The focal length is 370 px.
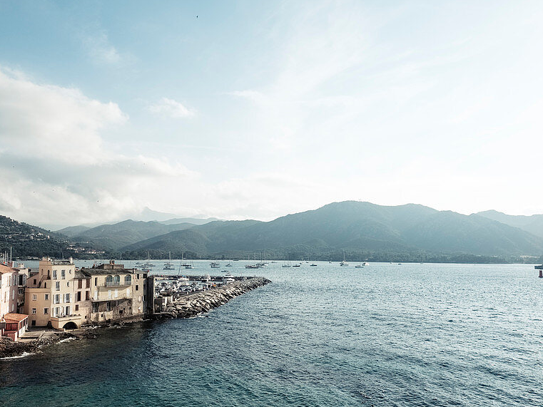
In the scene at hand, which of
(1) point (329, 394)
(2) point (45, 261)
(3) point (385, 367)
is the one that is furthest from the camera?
(2) point (45, 261)

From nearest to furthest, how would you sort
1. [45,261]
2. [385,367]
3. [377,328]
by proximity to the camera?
[385,367] < [45,261] < [377,328]

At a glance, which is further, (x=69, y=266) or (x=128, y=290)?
(x=128, y=290)

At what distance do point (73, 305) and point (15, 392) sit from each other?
2894 centimetres

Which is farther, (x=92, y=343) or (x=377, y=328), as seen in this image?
(x=377, y=328)

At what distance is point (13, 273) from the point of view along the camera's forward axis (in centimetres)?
5779

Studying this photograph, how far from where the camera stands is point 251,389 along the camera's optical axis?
3739 centimetres

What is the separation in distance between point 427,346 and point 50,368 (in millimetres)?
52489

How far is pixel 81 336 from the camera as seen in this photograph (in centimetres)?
5661

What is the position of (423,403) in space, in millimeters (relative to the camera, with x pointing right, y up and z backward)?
(14270, -19129, -34537)

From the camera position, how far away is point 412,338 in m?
61.9

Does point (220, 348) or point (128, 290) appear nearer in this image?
point (220, 348)

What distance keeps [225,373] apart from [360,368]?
16636 mm

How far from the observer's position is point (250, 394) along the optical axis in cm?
3605

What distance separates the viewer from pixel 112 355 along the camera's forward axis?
47.8 m

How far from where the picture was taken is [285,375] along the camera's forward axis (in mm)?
41793

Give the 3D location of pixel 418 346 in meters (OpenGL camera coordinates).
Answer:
(22.41, -22.22, -56.64)

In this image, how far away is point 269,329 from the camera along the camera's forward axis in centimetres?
6741

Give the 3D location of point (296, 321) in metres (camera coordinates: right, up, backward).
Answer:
(5.03, -25.20, -75.98)

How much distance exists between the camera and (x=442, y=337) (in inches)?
2476

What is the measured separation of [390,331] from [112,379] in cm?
4906

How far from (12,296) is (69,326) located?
33.6ft

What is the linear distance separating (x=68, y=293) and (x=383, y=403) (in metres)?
52.6
